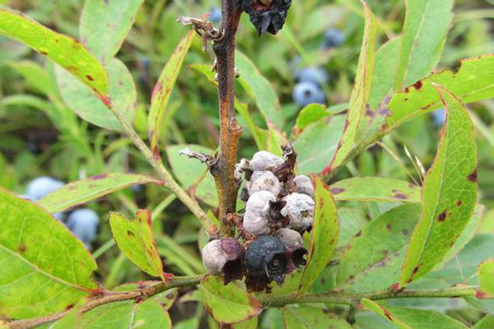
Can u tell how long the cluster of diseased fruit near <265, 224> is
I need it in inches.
0.8
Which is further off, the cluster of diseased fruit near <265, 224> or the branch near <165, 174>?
branch
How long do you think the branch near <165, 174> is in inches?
1.2
